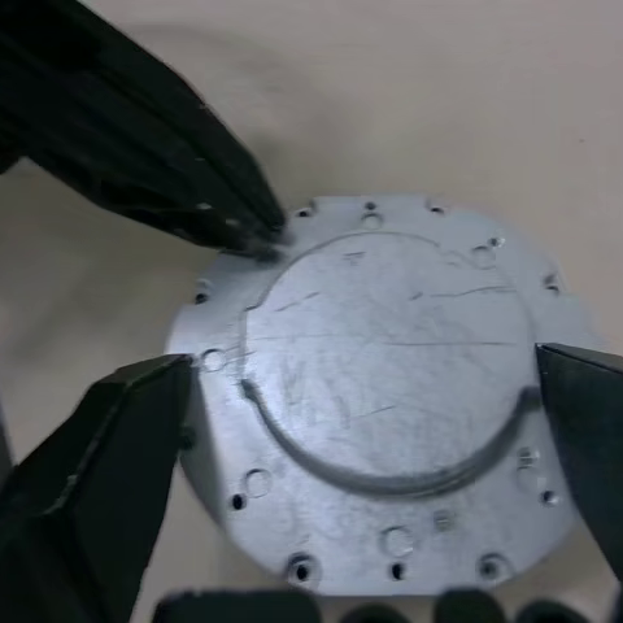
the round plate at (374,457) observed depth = 8.7 cm
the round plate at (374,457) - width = 6.4 cm
